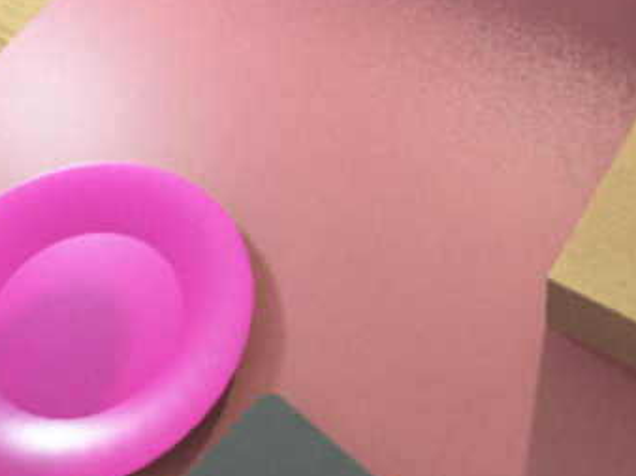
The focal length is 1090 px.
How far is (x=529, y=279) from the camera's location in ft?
1.925

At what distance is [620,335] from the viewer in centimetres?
52.9

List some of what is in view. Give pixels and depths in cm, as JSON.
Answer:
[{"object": "plate", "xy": [74, 328], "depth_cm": 61.7}]

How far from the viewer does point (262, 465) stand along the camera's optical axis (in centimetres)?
55.7

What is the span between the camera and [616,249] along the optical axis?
521mm

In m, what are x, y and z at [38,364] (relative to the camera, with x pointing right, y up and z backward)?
(-0.144, -0.065, -0.611)

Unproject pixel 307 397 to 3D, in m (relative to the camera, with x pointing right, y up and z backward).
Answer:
(-0.004, -0.082, -0.580)

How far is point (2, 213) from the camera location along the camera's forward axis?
646 mm

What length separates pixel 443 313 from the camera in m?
0.587

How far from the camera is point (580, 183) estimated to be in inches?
23.88

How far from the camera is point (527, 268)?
59.0 cm
